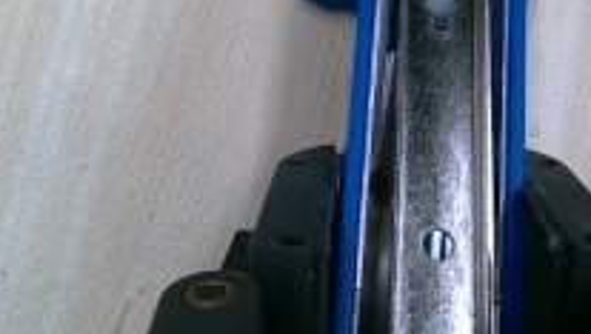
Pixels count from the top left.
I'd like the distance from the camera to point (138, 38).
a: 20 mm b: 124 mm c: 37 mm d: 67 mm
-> b
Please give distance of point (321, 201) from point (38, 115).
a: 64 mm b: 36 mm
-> a
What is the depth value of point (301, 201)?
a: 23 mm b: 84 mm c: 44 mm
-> b
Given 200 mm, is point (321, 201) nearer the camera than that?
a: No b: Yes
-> b
